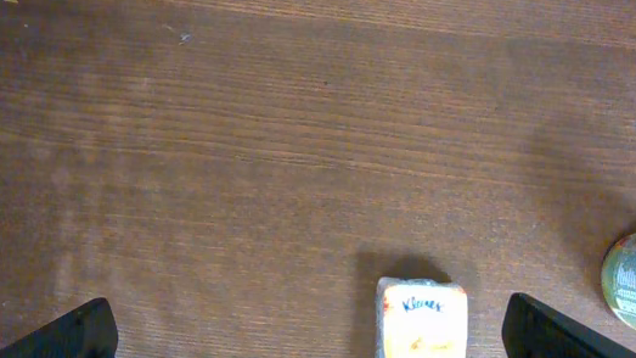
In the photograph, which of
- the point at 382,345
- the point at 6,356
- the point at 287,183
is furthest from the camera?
the point at 287,183

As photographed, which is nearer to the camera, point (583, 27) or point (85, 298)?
point (85, 298)

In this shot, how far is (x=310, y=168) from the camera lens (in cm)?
27.0

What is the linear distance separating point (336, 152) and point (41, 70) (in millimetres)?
214

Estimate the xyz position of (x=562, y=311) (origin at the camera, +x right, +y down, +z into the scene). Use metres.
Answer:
(0.165, 0.089, 0.265)

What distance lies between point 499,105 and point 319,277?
0.172 meters

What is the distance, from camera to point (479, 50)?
28.0 centimetres

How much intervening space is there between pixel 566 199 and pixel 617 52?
4.43 inches

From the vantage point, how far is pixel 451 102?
0.276m

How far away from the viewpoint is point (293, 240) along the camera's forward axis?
26.6 centimetres

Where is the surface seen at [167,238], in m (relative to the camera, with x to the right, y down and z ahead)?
(-0.102, 0.040, 0.264)

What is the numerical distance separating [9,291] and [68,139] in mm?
109

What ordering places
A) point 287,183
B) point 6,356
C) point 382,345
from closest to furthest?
point 6,356
point 382,345
point 287,183

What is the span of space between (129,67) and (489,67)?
0.830 feet

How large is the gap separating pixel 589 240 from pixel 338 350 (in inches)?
7.33

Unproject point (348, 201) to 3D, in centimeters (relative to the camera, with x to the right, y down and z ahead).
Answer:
(2.0, 1.5, 26.9)

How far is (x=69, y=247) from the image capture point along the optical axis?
262mm

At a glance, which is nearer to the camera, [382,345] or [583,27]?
[382,345]

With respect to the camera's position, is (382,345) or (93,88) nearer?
(382,345)

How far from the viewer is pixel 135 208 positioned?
0.265m

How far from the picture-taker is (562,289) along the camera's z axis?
0.875 ft

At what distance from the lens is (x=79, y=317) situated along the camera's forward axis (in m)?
0.080

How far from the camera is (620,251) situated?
25.5cm
